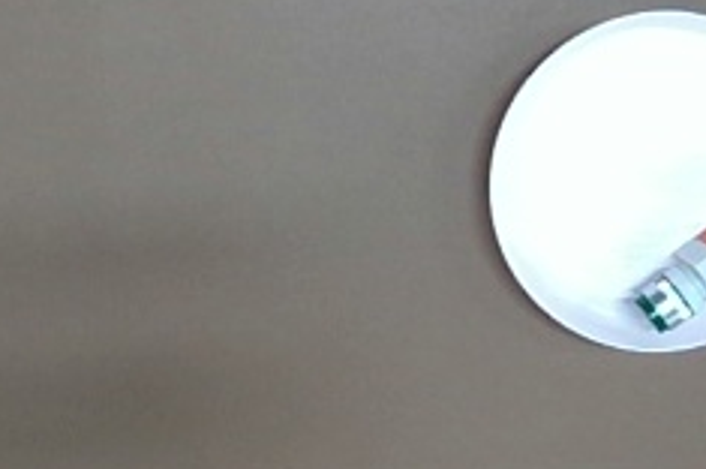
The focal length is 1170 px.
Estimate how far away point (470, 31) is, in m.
0.633
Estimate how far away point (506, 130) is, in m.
0.624
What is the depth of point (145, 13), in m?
0.633
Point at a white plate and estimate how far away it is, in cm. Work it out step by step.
Pixel: (665, 121)
Endpoints: (660, 13), (660, 350)
Apparent span = 350 − 13 = 337 px
Real span ≈ 18.3 cm
Distance = focal length × real span ÷ apparent span = 1170 × 18.3 ÷ 337 = 63.5 cm
